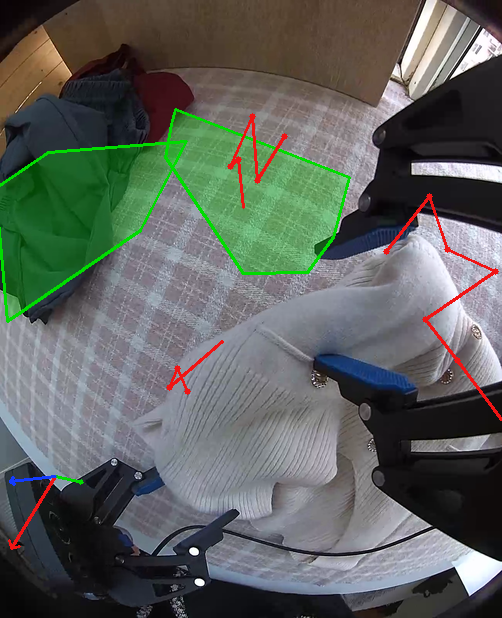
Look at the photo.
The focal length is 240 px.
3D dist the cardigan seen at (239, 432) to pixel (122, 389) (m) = 0.129
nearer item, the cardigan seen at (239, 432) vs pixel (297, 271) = cardigan seen at (239, 432)
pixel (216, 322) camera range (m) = 0.180
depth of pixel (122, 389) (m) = 0.185
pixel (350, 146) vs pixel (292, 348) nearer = pixel (292, 348)
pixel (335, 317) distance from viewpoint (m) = 0.111
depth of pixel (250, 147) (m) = 0.181
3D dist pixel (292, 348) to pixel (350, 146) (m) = 0.197
